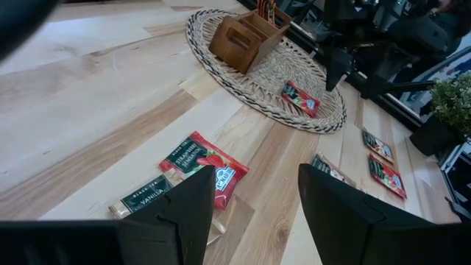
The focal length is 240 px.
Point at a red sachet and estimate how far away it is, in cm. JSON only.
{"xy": [293, 94], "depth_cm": 44.1}
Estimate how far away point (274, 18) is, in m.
0.532
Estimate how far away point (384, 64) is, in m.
0.321
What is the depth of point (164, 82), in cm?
31.2
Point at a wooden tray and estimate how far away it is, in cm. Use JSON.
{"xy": [247, 37], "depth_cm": 37.3}
